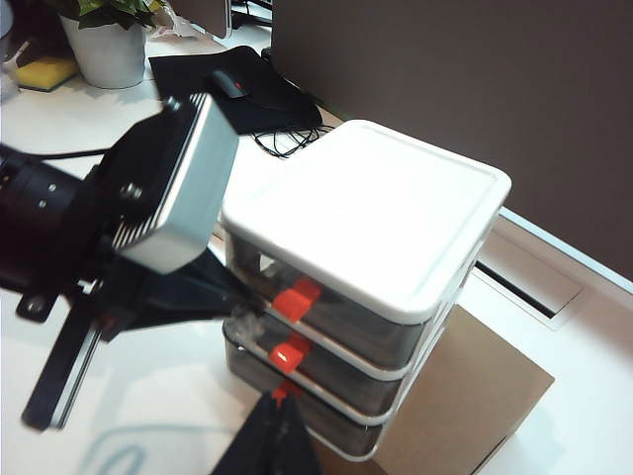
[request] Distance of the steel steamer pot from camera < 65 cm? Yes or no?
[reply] I can't spot any steel steamer pot.
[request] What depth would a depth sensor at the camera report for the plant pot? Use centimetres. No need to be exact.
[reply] ~86 cm
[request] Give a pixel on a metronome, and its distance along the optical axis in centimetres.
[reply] I'd need a view that shows the metronome, and this one doesn't.
